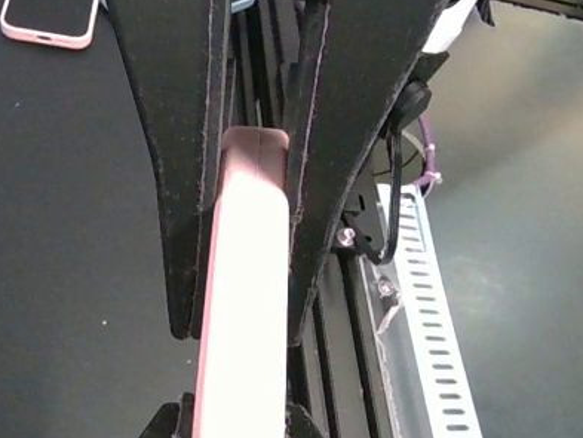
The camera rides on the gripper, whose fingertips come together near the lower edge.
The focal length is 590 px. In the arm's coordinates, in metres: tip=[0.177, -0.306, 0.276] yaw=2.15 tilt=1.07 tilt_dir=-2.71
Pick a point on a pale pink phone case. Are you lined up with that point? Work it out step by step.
Pale pink phone case: at (244, 355)
Going straight down, the gripper lands at: (234, 434)
Offset right in the image: about -0.003 m
Offset up in the image: about 0.006 m
Image right, in the arm's axes = (cos(yaw), sin(yaw)) = (cos(2.15), sin(2.15)) = (-0.547, 0.837)
Image up, in the arm's axes = (-sin(yaw), cos(yaw)) = (-0.837, -0.547)
Move = offset right * image right + offset up * image up = -0.003 * (-0.547, 0.837) + 0.006 * (-0.837, -0.547) = (-0.003, -0.006) m
Goal = tip + move = (0.177, -0.306) + (-0.003, -0.006) = (0.174, -0.312) m
Length of the move = sqrt((-0.003)^2 + (-0.006)^2) = 0.007 m
Lined up (within 0.02 m)? 0.007 < 0.02, so yes
